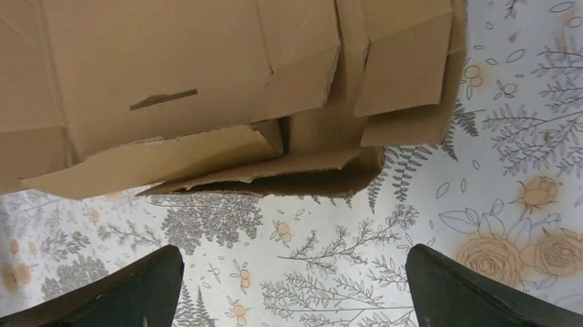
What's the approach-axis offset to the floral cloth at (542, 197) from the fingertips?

0.073 m

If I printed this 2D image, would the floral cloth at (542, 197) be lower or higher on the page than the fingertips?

higher

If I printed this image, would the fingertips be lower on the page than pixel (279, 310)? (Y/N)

N

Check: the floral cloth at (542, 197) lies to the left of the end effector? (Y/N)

N

